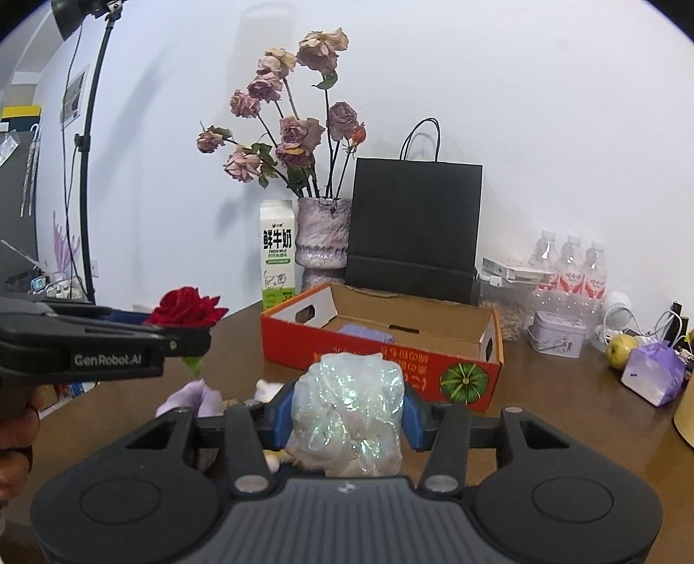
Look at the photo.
Which one is more distant from the lens: the point at (x=448, y=386) or the point at (x=349, y=421)?
Answer:
the point at (x=448, y=386)
Where along the depth axis is the point at (x=571, y=147), counting from the camera in mm?
Answer:
501 millimeters
I'd like to know the distance between the point at (x=484, y=310) and the point at (x=349, y=421). Use mm.
Answer:
486 millimeters
Is the point at (x=506, y=295) farther from the camera than the point at (x=134, y=393), or is it the other way around?
Answer:
the point at (x=506, y=295)
Say which is more distant from the camera: the point at (x=400, y=120) or the point at (x=484, y=310).
Answer:
the point at (x=400, y=120)
Can you measure the point at (x=134, y=393) to the point at (x=571, y=147) in mm?
Answer:
905 millimeters
